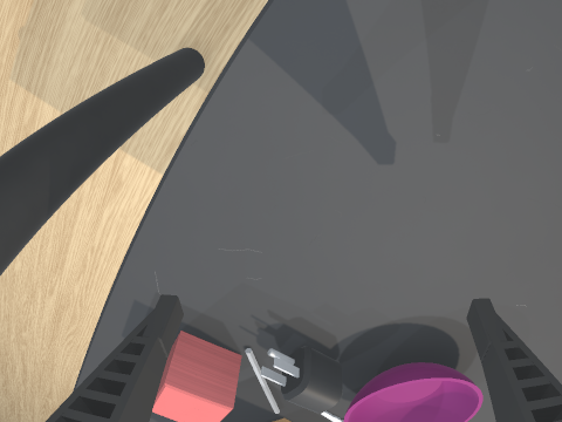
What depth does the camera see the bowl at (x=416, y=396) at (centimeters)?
approx. 25.4 centimeters
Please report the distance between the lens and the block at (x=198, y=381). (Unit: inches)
approx. 8.3 inches
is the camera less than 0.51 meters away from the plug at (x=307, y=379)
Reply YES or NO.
YES
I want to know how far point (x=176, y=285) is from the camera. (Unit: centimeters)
approx. 21.3 centimeters
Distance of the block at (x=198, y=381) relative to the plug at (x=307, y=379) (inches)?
approx. 2.5 inches
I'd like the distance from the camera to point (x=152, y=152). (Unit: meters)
approx. 1.038 meters
